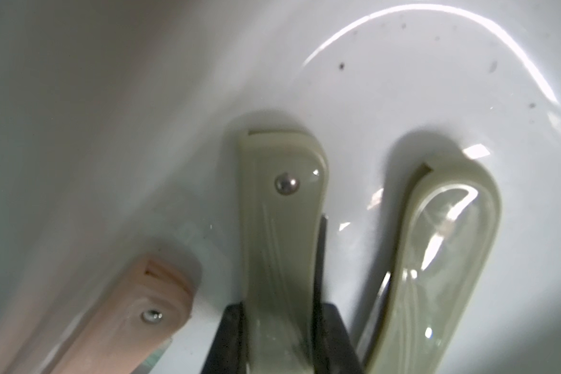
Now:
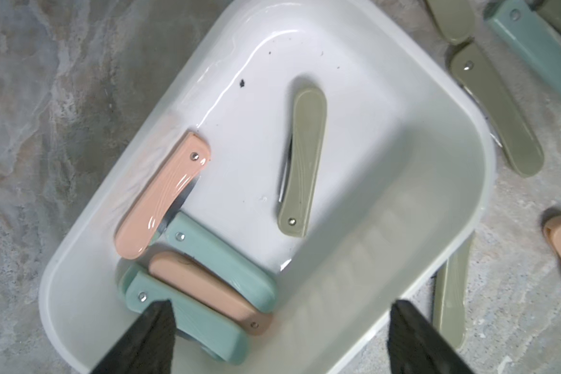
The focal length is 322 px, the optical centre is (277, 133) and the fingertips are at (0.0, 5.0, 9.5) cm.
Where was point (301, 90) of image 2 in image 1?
[428, 175]
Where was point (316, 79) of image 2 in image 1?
[472, 134]
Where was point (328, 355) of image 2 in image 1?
out of view
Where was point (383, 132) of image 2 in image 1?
out of view
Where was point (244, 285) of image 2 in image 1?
out of view
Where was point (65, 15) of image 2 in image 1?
out of view
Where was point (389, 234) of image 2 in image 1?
out of view
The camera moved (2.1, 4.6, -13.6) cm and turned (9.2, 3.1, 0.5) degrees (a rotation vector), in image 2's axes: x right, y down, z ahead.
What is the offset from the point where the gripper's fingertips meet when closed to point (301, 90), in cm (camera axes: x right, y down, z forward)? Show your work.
Same point in image 1: (428, 175)
Lens distortion: small
With the camera's turn undone = (428, 175) rotated by (-9.2, -3.1, -0.5) degrees = (413, 226)
Shift in y = 226 − 90 = 136 px
Pixels from centre = 226 − 133 = 93 px
Depth = (focal length × move down − pixels from centre × move ahead) ÷ shift = (322 × 4.6 − 93 × (-13.6)) ÷ 136 = (1481.2 − (-1264.8)) ÷ 136 = 2746 ÷ 136 = 20.2 cm
Right of the camera ≈ 1.5 cm
Down from the camera ≈ -2.5 cm
Offset = (right, down, depth) − fingertips = (1.5, -2.5, 20.2) − (0.0, 5.0, 9.5) = (1.5, -7.5, 10.7) cm
Between the fingers? no
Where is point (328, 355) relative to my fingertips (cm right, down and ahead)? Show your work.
Same point in image 1: out of view, so can't triangulate
Estimated depth ≈ 18.8 cm
Right of the camera ≈ 3.0 cm
Down from the camera ≈ 12.2 cm
Offset = (right, down, depth) − fingertips = (3.0, 12.2, 18.8) − (0.0, 5.0, 9.5) = (3.0, 7.2, 9.3) cm
Between the fingers? no
